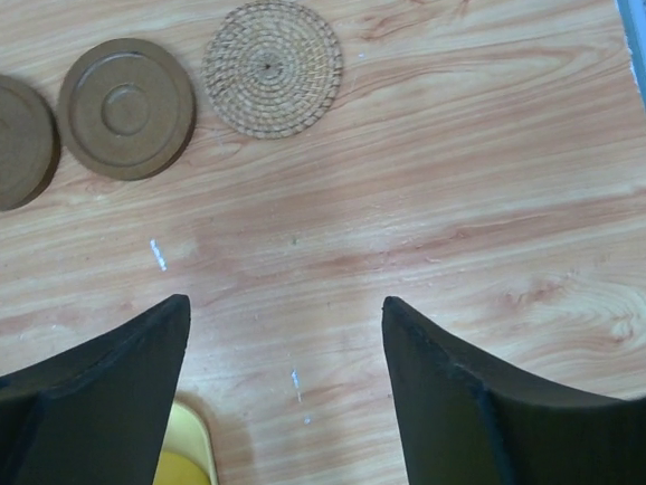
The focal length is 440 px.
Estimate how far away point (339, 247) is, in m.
0.33
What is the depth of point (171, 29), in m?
0.34
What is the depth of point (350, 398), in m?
0.33
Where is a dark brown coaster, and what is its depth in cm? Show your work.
Position in the image: (125, 103)
Edge pixels: (118, 177), (136, 39)
Size in pixels = sqrt((136 - 118)^2 + (177 - 39)^2) = 139 px
Physical size: about 10.8 cm
Depth = focal length * physical size / size in pixels = 440 * 10.8 / 139 = 34.2 cm
